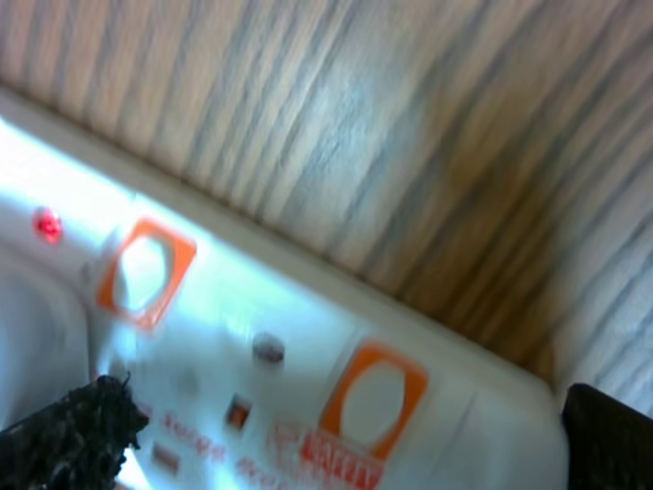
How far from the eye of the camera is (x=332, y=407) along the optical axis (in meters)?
0.089

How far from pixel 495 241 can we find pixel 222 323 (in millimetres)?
62

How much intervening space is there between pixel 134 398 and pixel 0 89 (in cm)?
8.6

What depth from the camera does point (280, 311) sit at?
9.1 centimetres

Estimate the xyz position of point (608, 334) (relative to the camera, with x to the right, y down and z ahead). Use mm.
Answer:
(63, 20, 95)

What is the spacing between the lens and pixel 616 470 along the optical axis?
0.247 feet

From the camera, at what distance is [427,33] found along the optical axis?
0.091 metres

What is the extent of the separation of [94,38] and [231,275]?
69mm

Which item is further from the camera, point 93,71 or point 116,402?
point 93,71

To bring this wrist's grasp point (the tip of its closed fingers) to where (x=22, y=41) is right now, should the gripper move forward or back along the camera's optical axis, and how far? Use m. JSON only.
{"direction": "forward", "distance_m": 0.019}

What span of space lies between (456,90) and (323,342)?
59 mm

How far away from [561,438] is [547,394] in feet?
0.039

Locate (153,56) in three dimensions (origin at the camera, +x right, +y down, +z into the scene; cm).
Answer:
(-4.1, -4.5, 10.6)

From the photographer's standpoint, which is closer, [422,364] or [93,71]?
[422,364]

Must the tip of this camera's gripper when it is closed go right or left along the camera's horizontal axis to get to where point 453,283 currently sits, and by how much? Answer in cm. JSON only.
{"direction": "right", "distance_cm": 2.5}

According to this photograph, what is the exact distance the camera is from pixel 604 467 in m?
0.078

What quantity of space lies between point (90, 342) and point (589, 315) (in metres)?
0.110

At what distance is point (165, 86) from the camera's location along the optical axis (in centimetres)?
10.7

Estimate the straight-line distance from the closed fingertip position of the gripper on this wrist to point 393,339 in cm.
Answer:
1.9

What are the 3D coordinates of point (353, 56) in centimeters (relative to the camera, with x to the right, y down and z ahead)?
(0.6, -4.1, 9.5)

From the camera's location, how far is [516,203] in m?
0.093

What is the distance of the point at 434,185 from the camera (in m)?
0.097

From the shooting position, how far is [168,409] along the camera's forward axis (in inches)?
3.88

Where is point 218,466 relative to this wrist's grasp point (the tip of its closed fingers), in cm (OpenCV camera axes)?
(-2.9, 1.5, 0.5)
